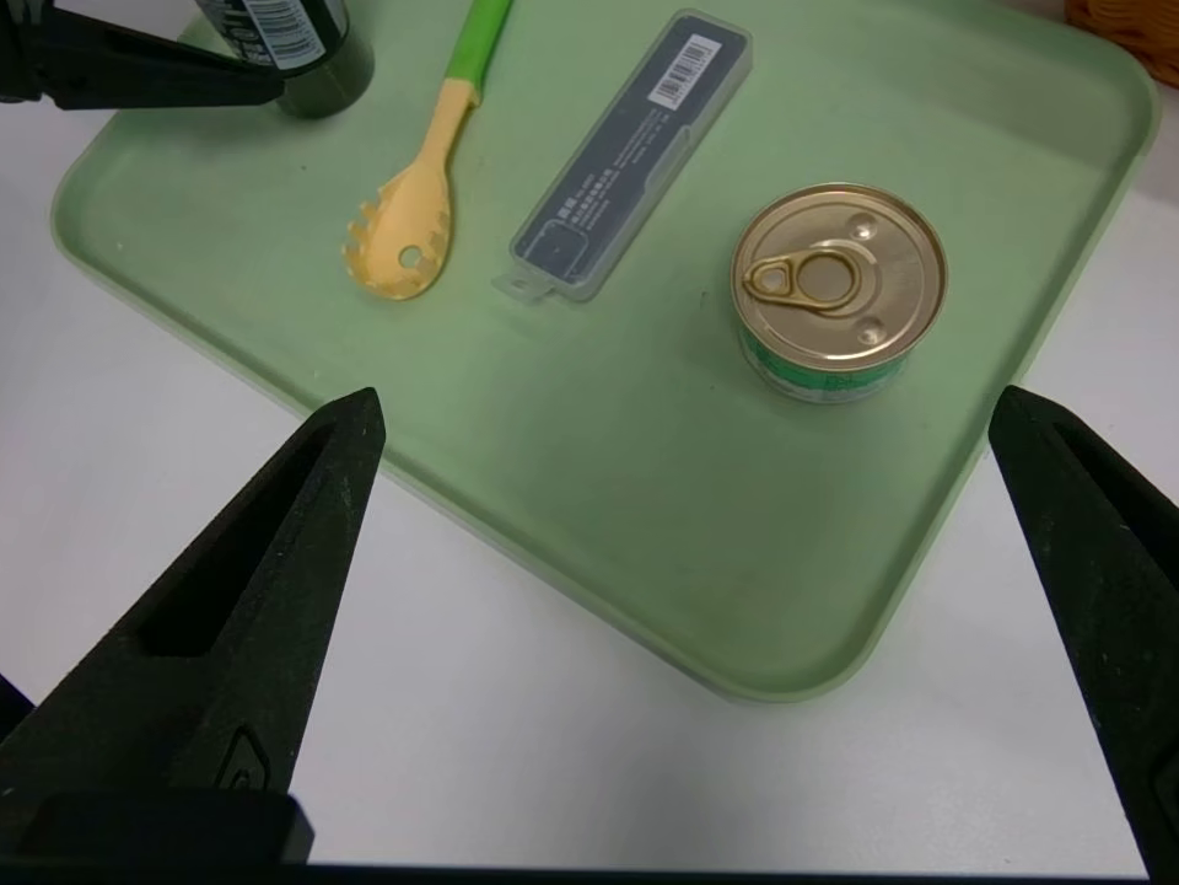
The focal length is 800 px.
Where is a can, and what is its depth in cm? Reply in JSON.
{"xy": [840, 262], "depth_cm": 25.3}
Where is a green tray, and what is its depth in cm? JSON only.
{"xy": [726, 508], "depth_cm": 27.0}
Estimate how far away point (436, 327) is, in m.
0.307
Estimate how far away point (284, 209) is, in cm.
33.5
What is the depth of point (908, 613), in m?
0.253
